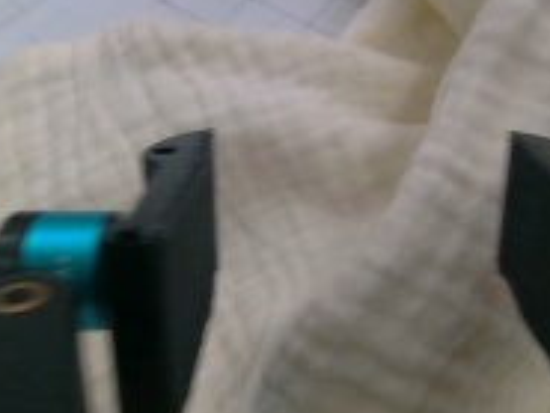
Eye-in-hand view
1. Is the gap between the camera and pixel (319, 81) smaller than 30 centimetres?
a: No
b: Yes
b
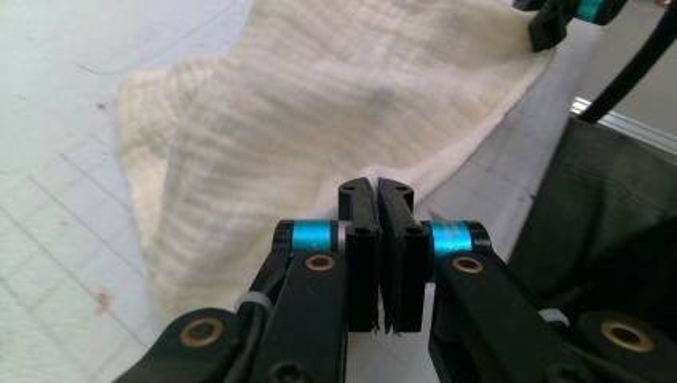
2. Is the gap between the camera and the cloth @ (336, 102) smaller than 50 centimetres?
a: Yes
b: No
a
